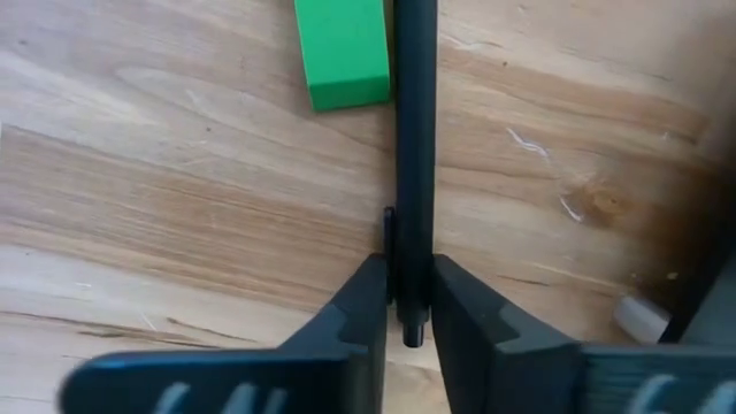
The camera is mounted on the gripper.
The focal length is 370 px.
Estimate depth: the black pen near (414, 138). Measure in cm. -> 8.9 centimetres
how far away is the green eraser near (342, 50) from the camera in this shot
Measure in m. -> 0.081 metres
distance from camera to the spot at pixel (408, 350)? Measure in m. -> 0.115 metres
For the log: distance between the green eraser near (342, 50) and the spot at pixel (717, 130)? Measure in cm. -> 10.6 centimetres
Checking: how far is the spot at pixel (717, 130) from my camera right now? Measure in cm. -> 10.3 centimetres
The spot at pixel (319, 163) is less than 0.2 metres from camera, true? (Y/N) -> Y
